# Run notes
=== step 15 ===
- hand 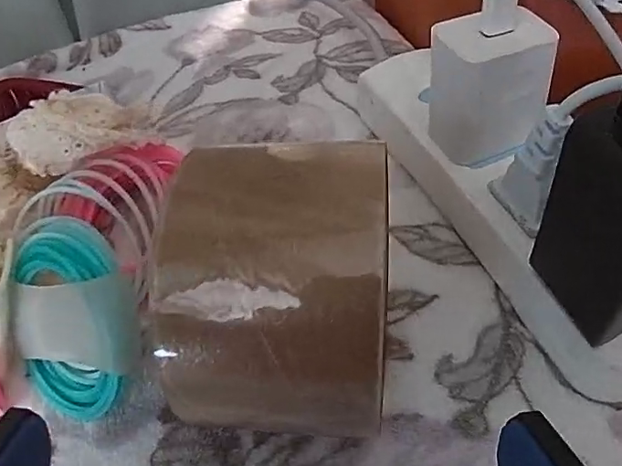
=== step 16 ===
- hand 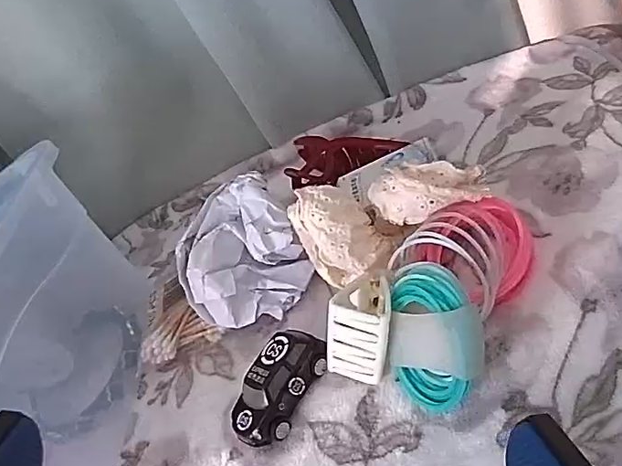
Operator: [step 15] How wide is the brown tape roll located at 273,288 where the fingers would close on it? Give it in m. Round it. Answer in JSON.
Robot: {"answer_m": 0.06}
